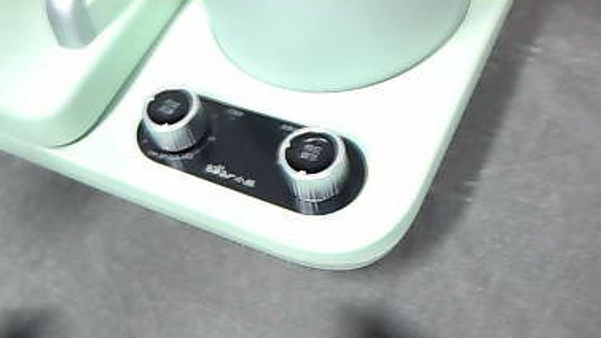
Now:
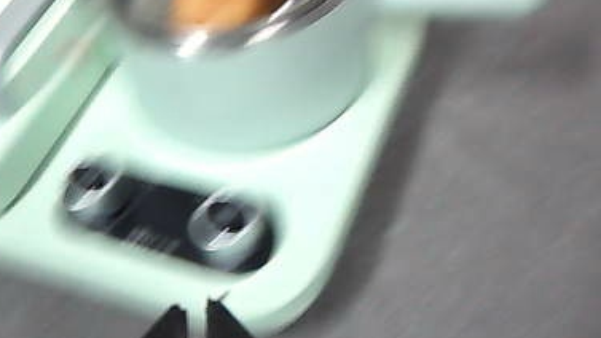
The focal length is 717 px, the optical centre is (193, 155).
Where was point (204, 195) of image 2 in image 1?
[284, 133]
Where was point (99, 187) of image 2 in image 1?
[175, 121]
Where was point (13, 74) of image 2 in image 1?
[90, 1]
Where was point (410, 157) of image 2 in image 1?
[504, 97]
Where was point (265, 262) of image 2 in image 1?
[348, 203]
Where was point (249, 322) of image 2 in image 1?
[330, 264]
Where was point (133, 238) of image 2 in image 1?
[211, 173]
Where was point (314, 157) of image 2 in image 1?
[404, 95]
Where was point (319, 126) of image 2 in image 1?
[410, 63]
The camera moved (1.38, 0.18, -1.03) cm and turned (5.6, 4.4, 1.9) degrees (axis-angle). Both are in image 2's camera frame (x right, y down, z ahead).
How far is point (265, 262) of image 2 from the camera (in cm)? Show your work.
Same point in image 1: (348, 203)
Lens distortion: small
With the camera's turn undone = (348, 203) rotated by (-5.6, -4.4, -1.9) degrees = (295, 269)
Disparity in x = 295 - 265 = 30 px
Pixels from centre = 295 - 193 = 102 px
Depth = (focal length × move right - pixels from centre × move ahead) / disparity = (717 × 1.38 - 102 × (-1.03)) / 30 = (989.46 - (-105.06)) / 30 = 1094.52 / 30 = 36.5 cm
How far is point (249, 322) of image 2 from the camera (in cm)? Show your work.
Same point in image 1: (330, 264)
Lens distortion: small
With the camera's turn undone = (330, 264) rotated by (-5.6, -4.4, -1.9) degrees = (280, 332)
Disparity in x = 280 - 249 = 31 px
Pixels from centre = 280 - 193 = 87 px
Depth = (focal length × move right - pixels from centre × move ahead) / disparity = (717 × 1.38 - 87 × (-1.03)) / 31 = (989.46 - (-89.61)) / 31 = 1079.07 / 31 = 34.8 cm
